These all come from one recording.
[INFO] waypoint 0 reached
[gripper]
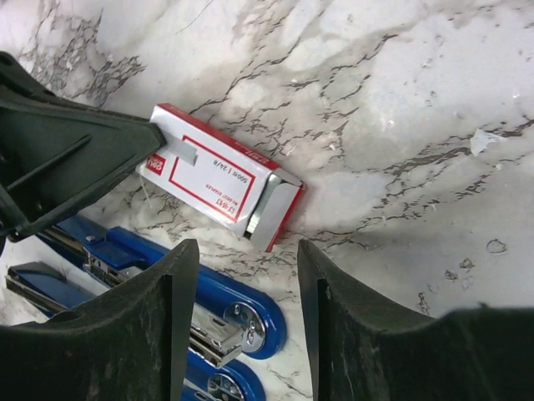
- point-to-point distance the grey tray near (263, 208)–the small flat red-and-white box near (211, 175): 1.2 in.
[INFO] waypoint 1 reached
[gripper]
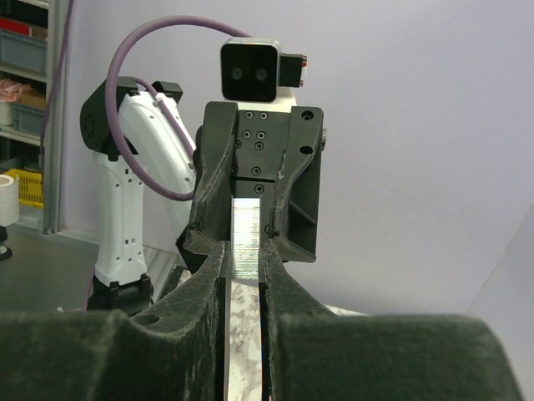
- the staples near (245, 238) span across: 0.4 in.
